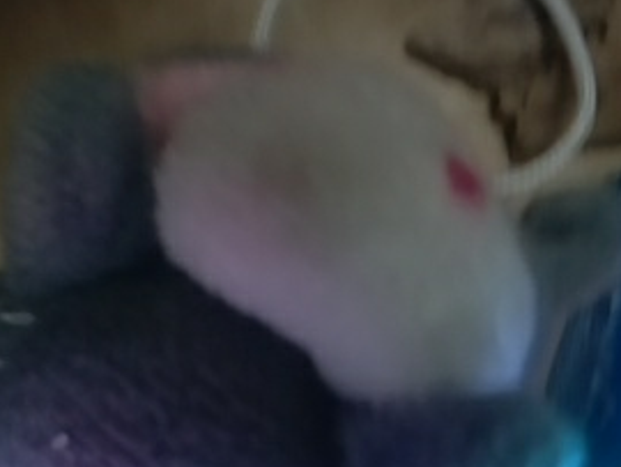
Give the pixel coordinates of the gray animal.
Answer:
[233, 442]

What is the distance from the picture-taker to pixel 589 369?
0.285ft

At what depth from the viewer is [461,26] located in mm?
90

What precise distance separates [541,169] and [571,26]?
1.7cm

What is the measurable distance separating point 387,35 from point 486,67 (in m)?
0.012

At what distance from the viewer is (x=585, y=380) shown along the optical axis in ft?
0.286

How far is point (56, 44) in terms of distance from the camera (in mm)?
80

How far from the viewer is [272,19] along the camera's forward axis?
86mm

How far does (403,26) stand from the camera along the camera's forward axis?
0.090 m

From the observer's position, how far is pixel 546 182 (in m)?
0.092

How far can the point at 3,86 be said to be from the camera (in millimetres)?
79

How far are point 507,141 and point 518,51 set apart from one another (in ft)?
0.034

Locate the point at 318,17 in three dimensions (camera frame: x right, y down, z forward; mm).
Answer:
(1, -25, 87)

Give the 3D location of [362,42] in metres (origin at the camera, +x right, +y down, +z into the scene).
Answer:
(0.006, -0.022, 0.089)
